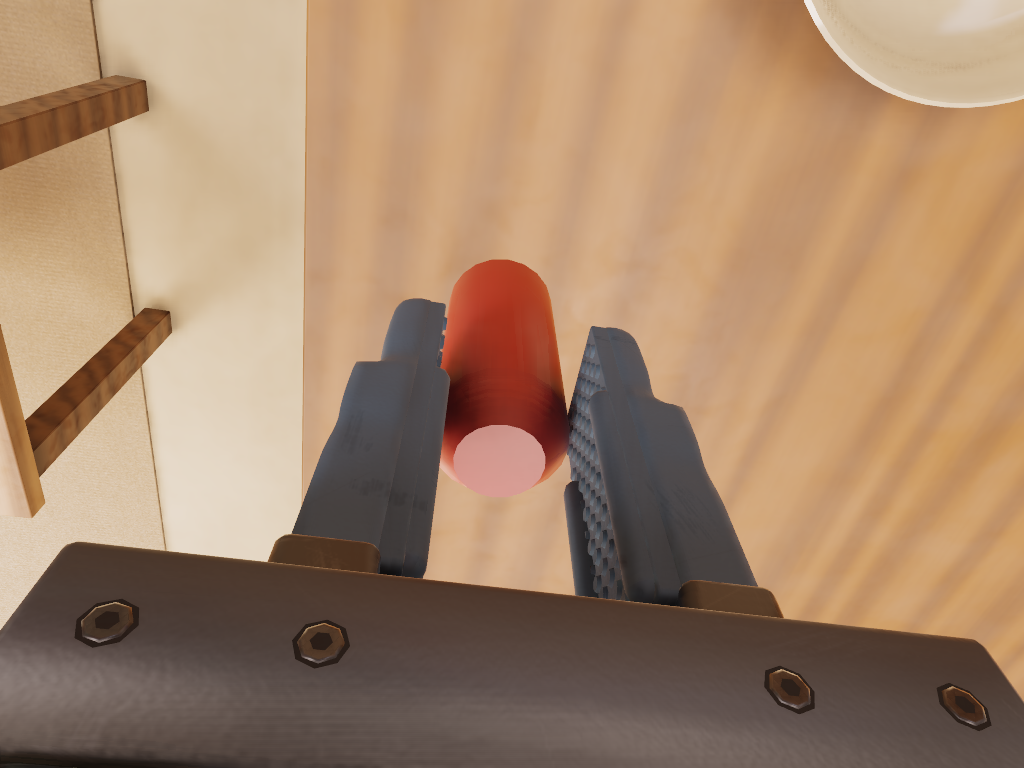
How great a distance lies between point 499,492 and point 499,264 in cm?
7.8

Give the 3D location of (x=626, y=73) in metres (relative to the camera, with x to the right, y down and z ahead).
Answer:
(0.053, -0.145, 0.313)

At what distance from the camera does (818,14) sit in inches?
10.07

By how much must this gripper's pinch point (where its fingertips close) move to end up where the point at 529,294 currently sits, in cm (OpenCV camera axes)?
(0.6, -2.1, 3.3)

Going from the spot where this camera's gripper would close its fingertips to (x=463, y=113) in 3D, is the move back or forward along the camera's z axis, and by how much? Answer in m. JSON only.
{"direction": "forward", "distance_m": 0.168}

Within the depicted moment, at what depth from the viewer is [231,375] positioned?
49.49 inches

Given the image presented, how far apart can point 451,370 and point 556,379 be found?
0.081 ft

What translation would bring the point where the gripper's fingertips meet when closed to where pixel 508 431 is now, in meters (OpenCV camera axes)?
(0.000, 0.014, -0.013)

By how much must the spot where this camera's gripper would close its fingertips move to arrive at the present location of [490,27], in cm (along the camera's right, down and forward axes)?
(-0.9, -15.7, 14.9)

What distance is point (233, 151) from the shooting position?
3.425 feet

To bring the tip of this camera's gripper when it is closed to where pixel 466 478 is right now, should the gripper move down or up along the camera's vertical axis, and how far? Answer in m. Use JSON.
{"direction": "down", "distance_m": 0.025}

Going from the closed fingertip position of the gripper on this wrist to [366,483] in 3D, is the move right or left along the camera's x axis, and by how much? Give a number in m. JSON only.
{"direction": "left", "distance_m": 0.019}

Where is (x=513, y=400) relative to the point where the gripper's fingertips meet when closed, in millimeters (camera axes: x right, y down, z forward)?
(1, 7, -11)

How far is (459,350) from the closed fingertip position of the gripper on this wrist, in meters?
0.015

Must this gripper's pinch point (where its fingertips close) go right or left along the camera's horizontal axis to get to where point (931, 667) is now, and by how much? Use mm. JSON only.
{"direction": "right", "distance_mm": 43}

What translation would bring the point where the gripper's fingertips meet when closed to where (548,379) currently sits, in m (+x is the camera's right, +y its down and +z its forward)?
(0.009, 0.003, -0.001)

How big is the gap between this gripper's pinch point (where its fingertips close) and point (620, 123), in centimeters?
21.7

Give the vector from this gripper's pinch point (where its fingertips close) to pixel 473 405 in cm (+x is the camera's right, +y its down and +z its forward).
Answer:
(-0.7, 0.8, -1.1)

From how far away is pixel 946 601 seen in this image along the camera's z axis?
507mm

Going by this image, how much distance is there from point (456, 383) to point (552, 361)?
0.028m
